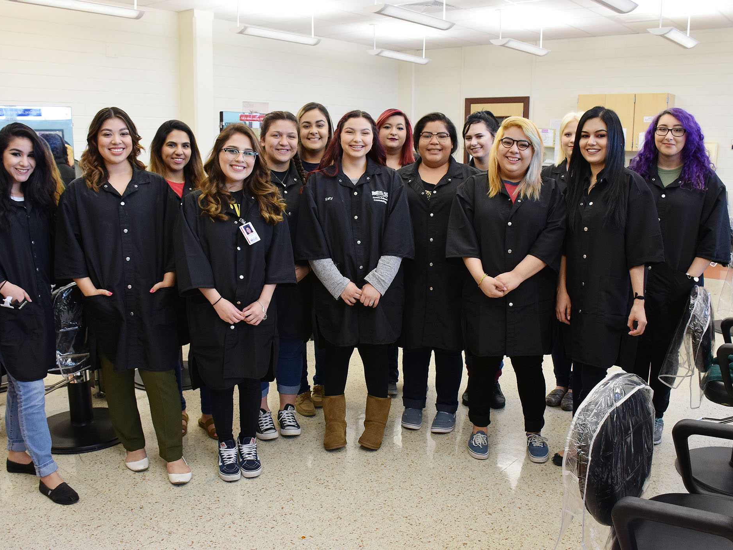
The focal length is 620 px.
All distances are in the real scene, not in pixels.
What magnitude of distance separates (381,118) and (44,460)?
7.09 feet

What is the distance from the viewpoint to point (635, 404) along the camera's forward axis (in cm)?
156

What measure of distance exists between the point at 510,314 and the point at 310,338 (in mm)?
1048

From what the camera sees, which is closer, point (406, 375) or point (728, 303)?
point (406, 375)

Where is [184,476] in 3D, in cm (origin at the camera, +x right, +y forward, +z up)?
(-74, 252, -82)

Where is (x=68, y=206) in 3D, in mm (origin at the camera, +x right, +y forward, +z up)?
(-1127, 2315, 259)

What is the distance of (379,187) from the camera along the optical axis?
2.68 meters

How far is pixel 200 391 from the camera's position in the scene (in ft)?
10.2

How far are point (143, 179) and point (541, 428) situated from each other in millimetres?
2029

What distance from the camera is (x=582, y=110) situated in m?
8.90

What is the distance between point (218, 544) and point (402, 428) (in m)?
1.19

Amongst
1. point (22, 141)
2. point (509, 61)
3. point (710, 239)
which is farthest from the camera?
point (509, 61)

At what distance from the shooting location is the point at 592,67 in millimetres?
8959

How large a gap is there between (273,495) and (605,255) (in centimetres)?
162

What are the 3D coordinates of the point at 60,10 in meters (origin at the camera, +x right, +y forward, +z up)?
(-3.12, 6.23, 2.70)

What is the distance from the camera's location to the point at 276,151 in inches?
110

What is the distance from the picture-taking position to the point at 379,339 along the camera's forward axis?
2.70 meters

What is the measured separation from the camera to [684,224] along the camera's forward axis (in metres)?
2.67

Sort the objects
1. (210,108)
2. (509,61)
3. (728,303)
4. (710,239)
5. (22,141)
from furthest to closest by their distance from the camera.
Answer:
(509,61) → (210,108) → (728,303) → (710,239) → (22,141)

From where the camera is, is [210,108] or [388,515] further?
[210,108]

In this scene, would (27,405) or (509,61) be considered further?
(509,61)

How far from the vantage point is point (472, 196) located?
265 cm

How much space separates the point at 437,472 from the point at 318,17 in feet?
20.8
